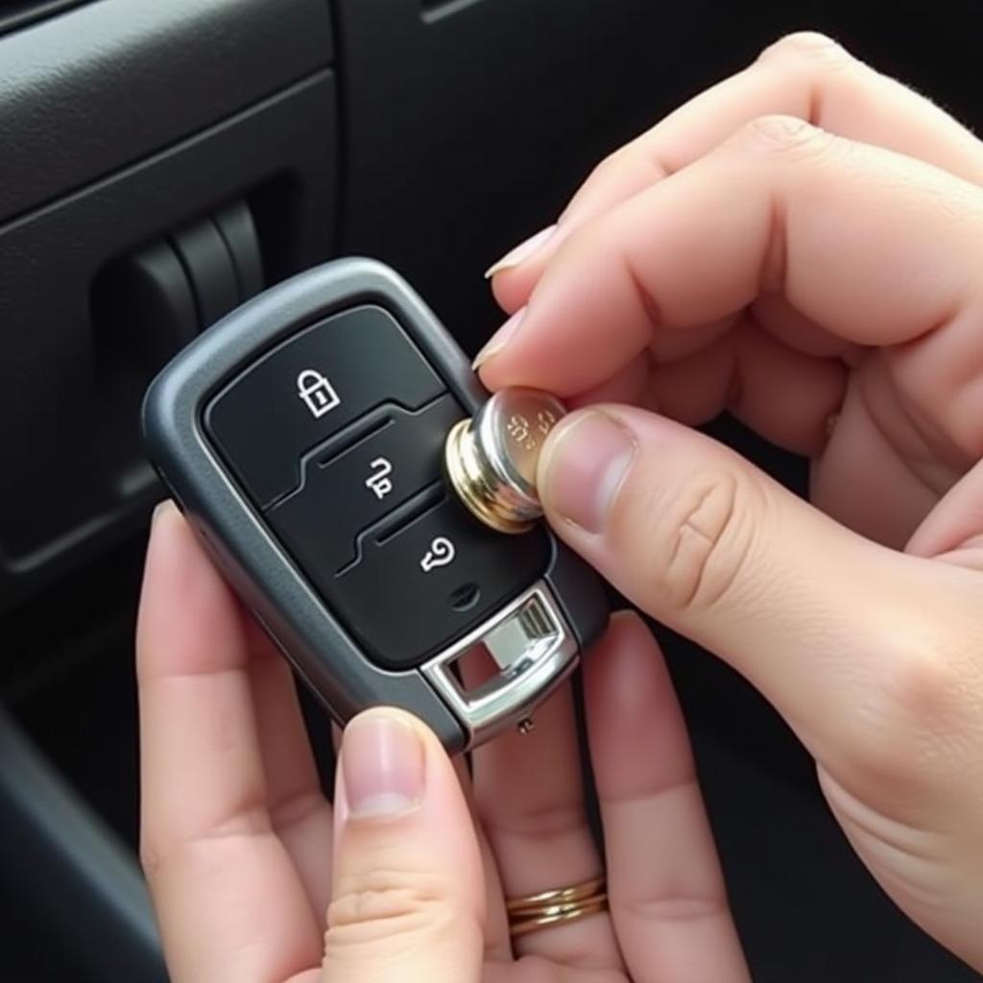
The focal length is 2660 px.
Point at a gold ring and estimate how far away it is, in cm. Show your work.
Pixel: (557, 906)
Edge pixels: (508, 919), (607, 892)
Span in the image = √((607 − 508)² + (919 − 892)²) = 103 px
Physical span ≈ 1.7 cm
Depth = focal length × physical span ÷ span in the image = 2660 × 1.7 ÷ 103 = 43.9 cm
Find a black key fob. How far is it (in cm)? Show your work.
Pixel: (363, 506)
Edge pixels: (229, 318), (520, 723)
Span in the image = √((520 − 229)² + (723 − 318)²) = 499 px
Physical span ≈ 7.3 cm
Depth = focal length × physical span ÷ span in the image = 2660 × 7.3 ÷ 499 = 38.9 cm
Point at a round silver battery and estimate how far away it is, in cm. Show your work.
Pixel: (502, 457)
Edge pixels: (485, 523), (521, 388)
Span in the image = √((521 − 485)² + (523 − 388)²) = 140 px
Physical span ≈ 2.1 cm
Depth = focal length × physical span ÷ span in the image = 2660 × 2.1 ÷ 140 = 39.9 cm
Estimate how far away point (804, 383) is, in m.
0.440
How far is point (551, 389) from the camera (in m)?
0.402
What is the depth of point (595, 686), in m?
0.426
